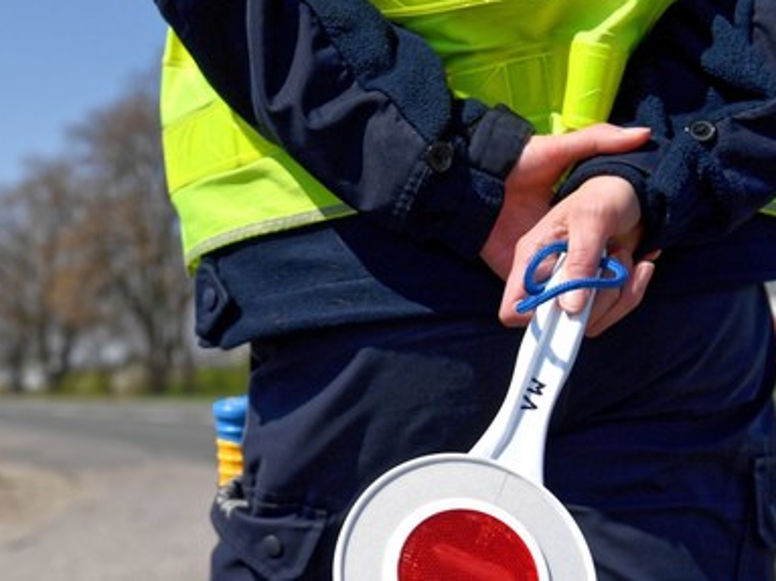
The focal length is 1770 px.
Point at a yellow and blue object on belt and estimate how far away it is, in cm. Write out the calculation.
Pixel: (229, 436)
Edge pixels: (227, 482), (231, 397)
Span in pixels = sqrt((231 - 227)**2 + (482 - 397)**2) = 85 px
Actual span ~ 6.0 cm
Depth = focal length * actual span / span in pixels = 1770 * 6.0 / 85 = 124.9 cm
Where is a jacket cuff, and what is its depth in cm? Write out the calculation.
Pixel: (481, 177)
Edge pixels: (456, 252), (503, 106)
Span in pixels = sqrt((503 - 456)**2 + (252 - 106)**2) = 153 px
Actual span ~ 10.4 cm
Depth = focal length * actual span / span in pixels = 1770 * 10.4 / 153 = 120.3 cm
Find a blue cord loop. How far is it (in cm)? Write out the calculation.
Pixel: (566, 286)
Edge pixels: (525, 286), (625, 268)
Span in pixels = sqrt((625 - 525)**2 + (286 - 268)**2) = 102 px
Actual span ~ 6.8 cm
Depth = focal length * actual span / span in pixels = 1770 * 6.8 / 102 = 118.0 cm
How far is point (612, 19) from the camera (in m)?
1.22
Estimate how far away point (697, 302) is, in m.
1.22
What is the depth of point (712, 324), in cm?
122.6
